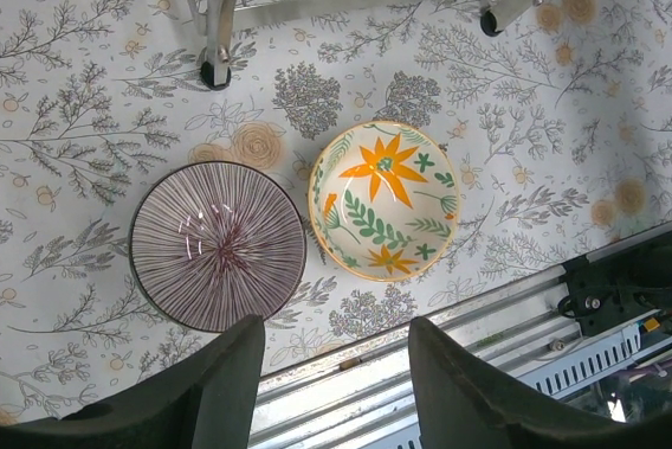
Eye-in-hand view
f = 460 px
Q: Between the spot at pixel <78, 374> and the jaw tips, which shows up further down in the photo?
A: the spot at pixel <78, 374>
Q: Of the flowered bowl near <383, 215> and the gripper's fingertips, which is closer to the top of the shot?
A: the flowered bowl near <383, 215>
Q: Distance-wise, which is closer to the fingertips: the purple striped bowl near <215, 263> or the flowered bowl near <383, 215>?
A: purple striped bowl
